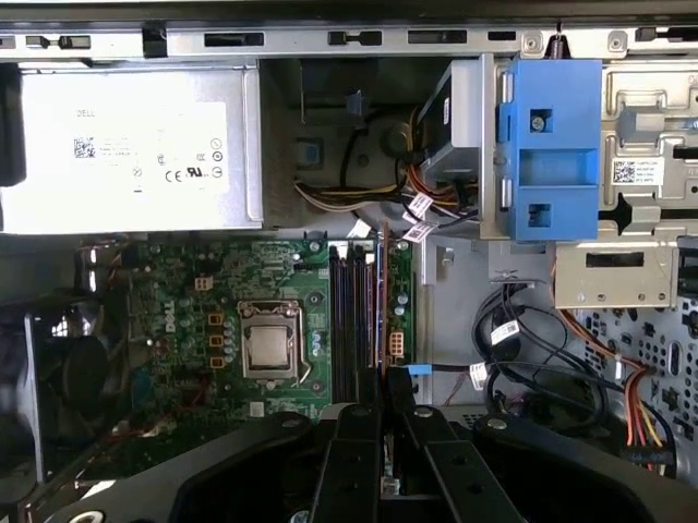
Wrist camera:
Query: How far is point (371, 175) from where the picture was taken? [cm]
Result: 35.9 centimetres
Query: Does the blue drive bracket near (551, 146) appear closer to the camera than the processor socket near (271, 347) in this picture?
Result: yep
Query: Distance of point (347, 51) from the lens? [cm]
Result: 19.5 centimetres
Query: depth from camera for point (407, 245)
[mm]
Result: 354 millimetres
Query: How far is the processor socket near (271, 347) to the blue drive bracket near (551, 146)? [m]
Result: 0.256 metres
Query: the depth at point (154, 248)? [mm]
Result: 356 millimetres
